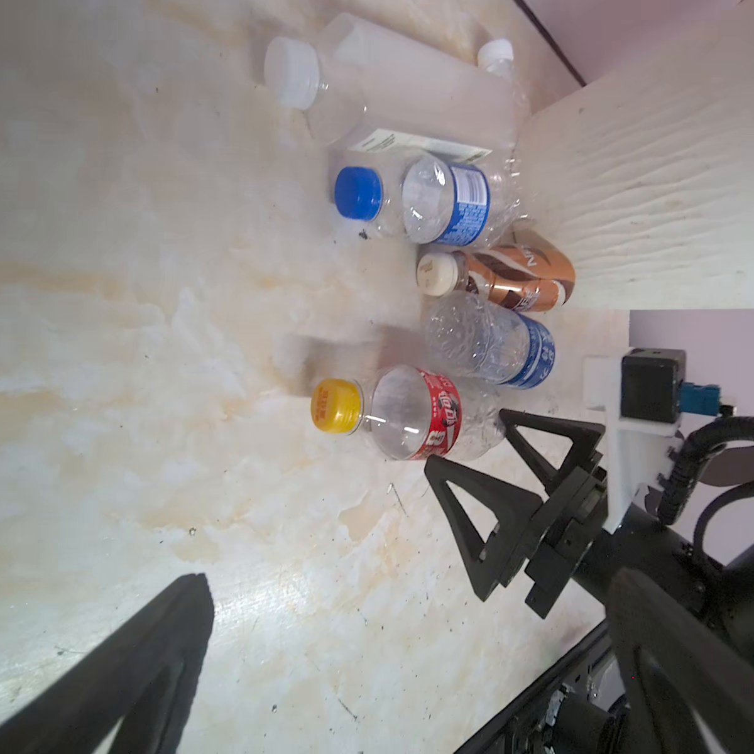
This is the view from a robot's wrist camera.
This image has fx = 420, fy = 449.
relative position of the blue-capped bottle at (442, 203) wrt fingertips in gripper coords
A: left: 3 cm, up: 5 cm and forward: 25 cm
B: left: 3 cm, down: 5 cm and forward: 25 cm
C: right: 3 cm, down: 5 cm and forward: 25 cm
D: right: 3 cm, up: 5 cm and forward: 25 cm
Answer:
D
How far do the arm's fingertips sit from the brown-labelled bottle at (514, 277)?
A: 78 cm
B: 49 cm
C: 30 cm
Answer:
C
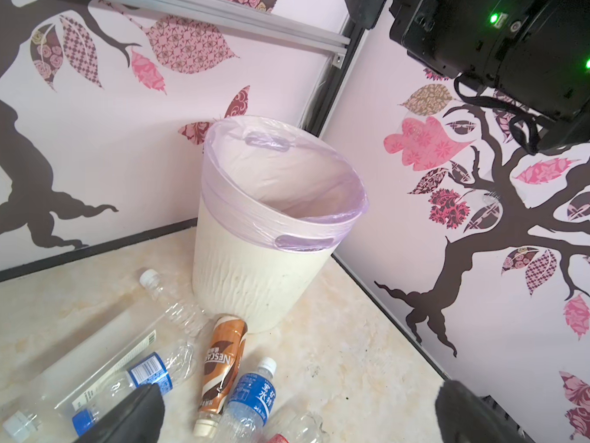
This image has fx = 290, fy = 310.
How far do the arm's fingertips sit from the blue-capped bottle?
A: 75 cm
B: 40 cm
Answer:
B
